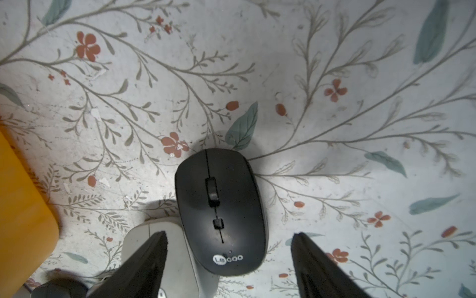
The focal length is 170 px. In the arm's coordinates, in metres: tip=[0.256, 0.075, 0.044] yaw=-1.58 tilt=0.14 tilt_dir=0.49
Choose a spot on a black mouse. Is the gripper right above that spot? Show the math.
Black mouse: pixel (222, 211)
Going straight down, the gripper lands at: (233, 218)
Offset right in the image ≈ -0.008 m
Offset up in the image ≈ 0.004 m
Image right, in the arm's axes = (cos(yaw), sin(yaw)) = (cos(-1.58), sin(-1.58)) = (-0.009, -1.000)
Image up, in the arm's axes = (-sin(yaw), cos(yaw)) = (1.000, -0.009)
Move = offset right × image right + offset up × image up = -0.008 × (-0.009, -1.000) + 0.004 × (1.000, -0.009) = (0.004, 0.008) m
New position = tip + move = (0.256, 0.075) + (0.004, 0.008) = (0.260, 0.083) m
Length of the move = √(0.004² + 0.008²) = 0.009 m
Lined up (within 0.02 m)? 0.009 < 0.02, so yes
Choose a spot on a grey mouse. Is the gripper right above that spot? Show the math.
Grey mouse: pixel (178, 247)
Going straight down, the gripper lands at: (233, 218)
Offset right in the image ≈ -0.046 m
Offset up in the image ≈ -0.038 m
Image right, in the arm's axes = (cos(yaw), sin(yaw)) = (cos(-1.58), sin(-1.58)) = (-0.009, -1.000)
Image up, in the arm's axes = (-sin(yaw), cos(yaw)) = (1.000, -0.009)
Move = offset right × image right + offset up × image up = -0.046 × (-0.009, -1.000) + (-0.038) × (1.000, -0.009) = (-0.038, 0.046) m
New position = tip + move = (0.256, 0.075) + (-0.038, 0.046) = (0.218, 0.121) m
Length of the move = √((-0.038)² + 0.046²) = 0.060 m
Lined up (within 0.02 m)? 0.060 ≥ 0.02, so no
